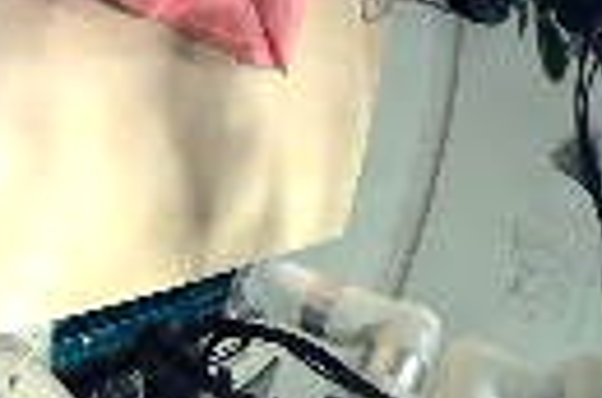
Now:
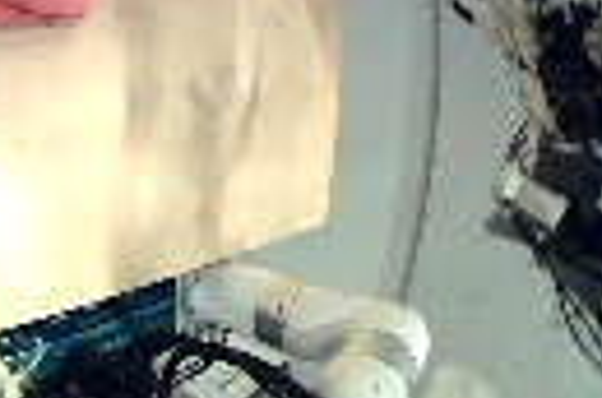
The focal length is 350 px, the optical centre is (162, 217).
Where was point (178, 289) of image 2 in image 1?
[231, 282]
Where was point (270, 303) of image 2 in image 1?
[314, 298]
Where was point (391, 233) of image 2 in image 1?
[387, 251]
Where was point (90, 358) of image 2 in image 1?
[149, 337]
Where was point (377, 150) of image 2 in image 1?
[385, 175]
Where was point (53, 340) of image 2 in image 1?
[139, 314]
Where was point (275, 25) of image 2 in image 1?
[341, 62]
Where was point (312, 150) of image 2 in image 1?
[345, 171]
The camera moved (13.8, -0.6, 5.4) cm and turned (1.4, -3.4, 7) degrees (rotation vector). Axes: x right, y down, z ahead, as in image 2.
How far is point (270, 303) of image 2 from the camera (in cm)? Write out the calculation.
In image 1: (314, 298)
Lens distortion: too large to triangulate
Estimated depth ≈ 42.0 cm
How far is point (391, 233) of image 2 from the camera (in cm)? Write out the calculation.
In image 1: (387, 251)
Lens distortion: too large to triangulate
Estimated depth ≈ 102.4 cm
